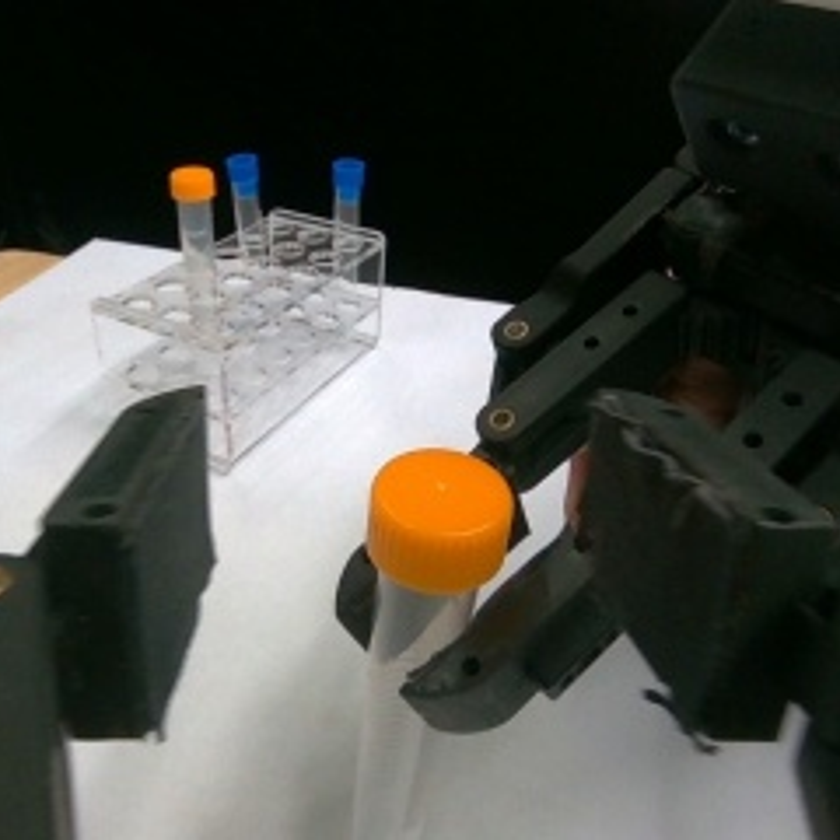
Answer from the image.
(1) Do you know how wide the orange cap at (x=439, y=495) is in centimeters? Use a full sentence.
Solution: To grasp the orange cap at (x=439, y=495), the gripper must open about 1.9cm.
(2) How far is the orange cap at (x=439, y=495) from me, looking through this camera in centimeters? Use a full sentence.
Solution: The distance from the camera to the orange cap at (x=439, y=495) is 11.0cm.
